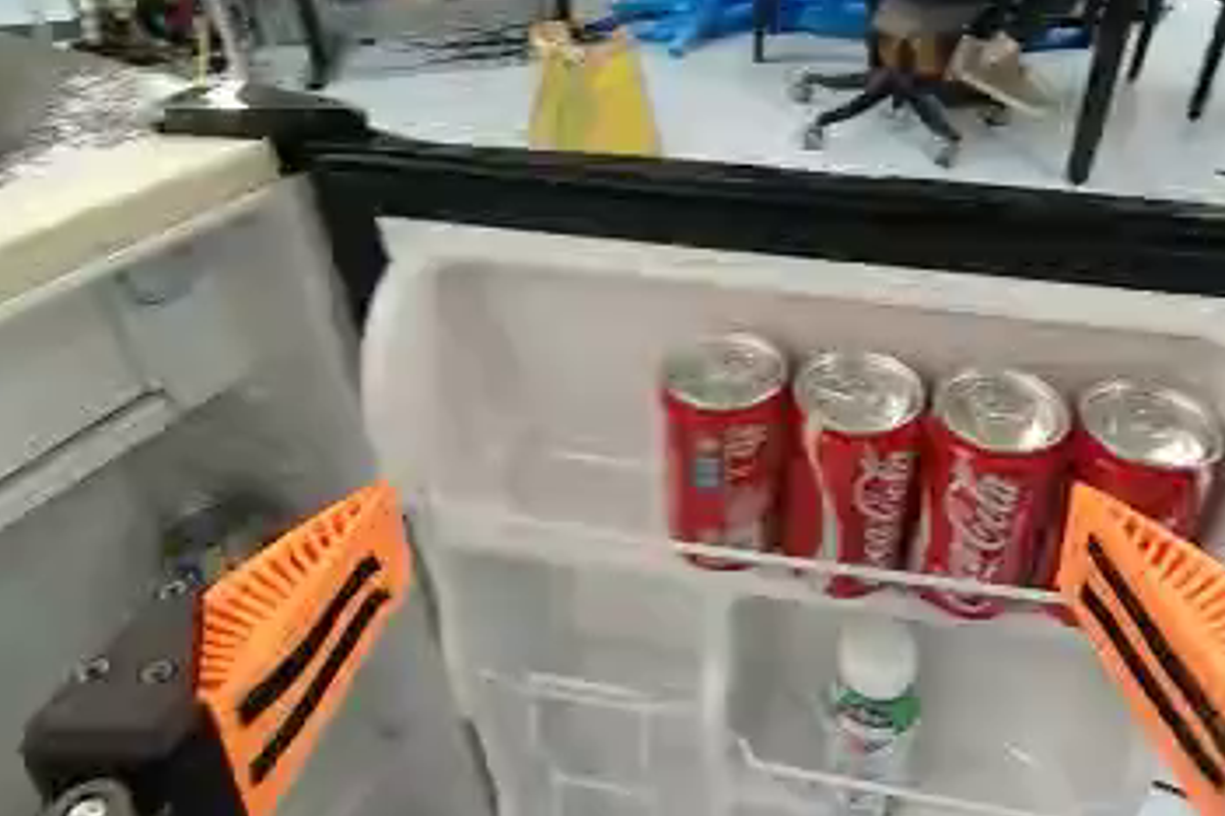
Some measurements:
<question>Should I advise someone starting from the red can @ (722, 386) to search to the right in the image for the dark can @ (1153, 446)?</question>
<answer>yes</answer>
<question>In the camera's view, which way would the dark can @ (1153, 446) need to slide to line up with the small white bottle @ (873, 712): right or left?</question>
<answer>left</answer>
<question>With col = int(2 * x / width), which index would the small white bottle @ (873, 712) get, column 1 or column 0?</question>
<answer>column 1</answer>
